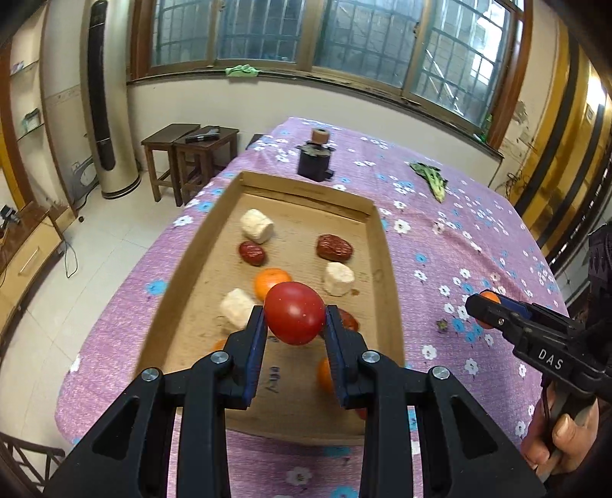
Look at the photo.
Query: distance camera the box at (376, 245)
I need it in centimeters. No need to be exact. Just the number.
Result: 29
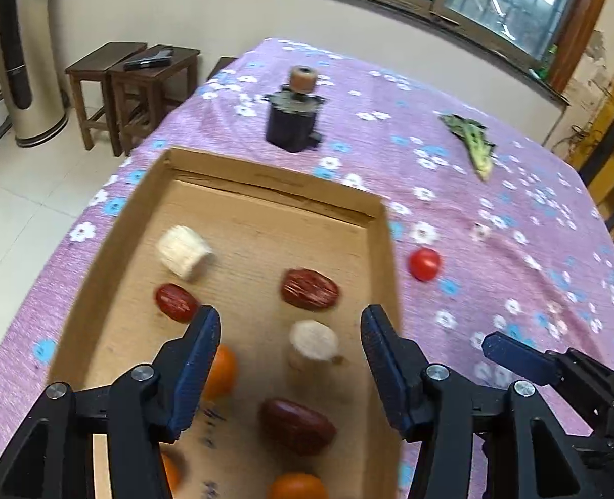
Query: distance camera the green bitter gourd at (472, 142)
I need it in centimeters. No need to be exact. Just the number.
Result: 45
